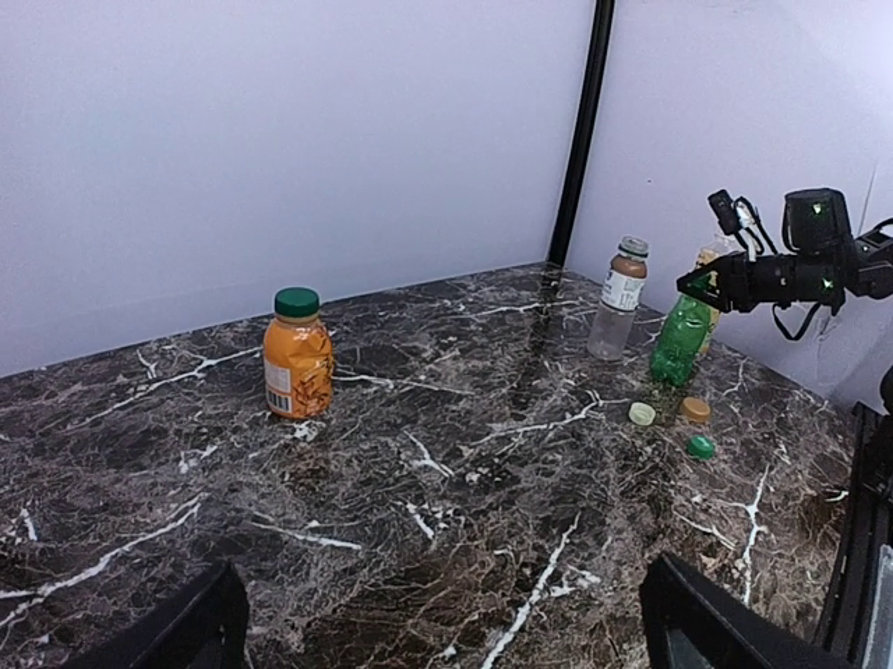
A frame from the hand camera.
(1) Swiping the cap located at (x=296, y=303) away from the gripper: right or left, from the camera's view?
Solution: left
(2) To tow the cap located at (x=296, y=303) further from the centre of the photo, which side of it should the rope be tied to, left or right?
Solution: left
